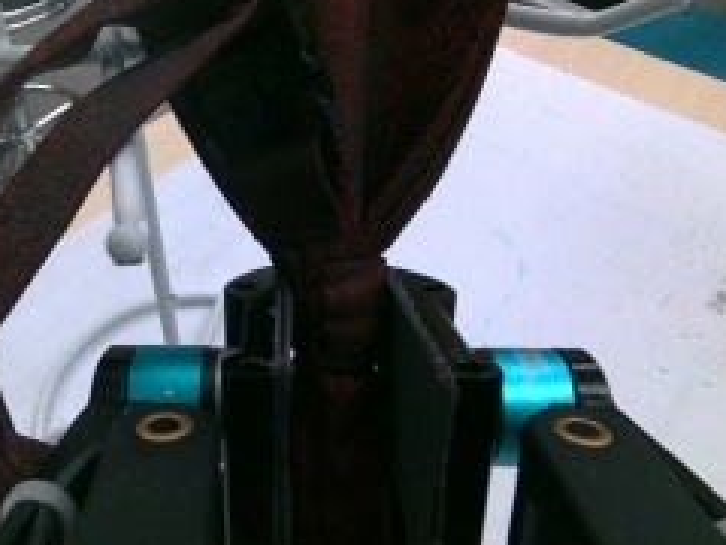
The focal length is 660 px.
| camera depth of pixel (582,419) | 7 centimeters |
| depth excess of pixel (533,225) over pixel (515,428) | 31 centimeters |
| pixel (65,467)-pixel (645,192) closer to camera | Pixel (65,467) |
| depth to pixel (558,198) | 41 centimeters |
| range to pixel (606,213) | 41 centimeters |
